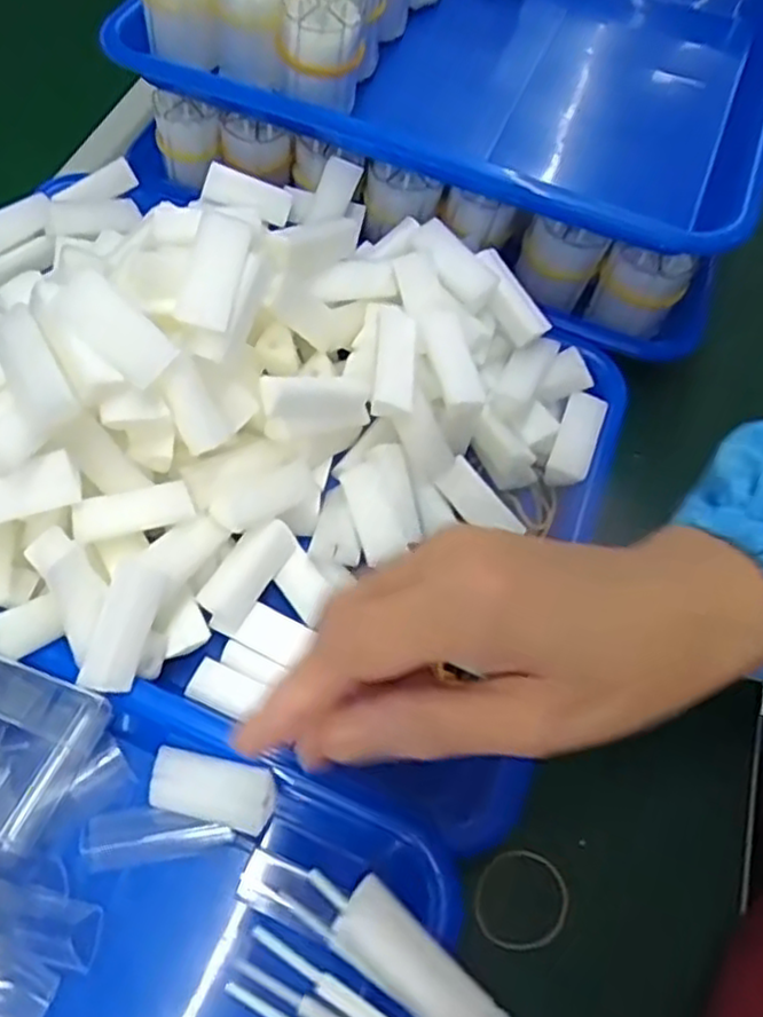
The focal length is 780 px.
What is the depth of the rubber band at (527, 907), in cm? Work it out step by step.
Edge pixels: (521, 849), (521, 954)
Actual span ≈ 3.9 cm
Span in the image = 954 - 849 = 105 px
Distance from the camera = focal length * actual span / span in the image = 780 * 3.9 / 105 = 29.0 cm
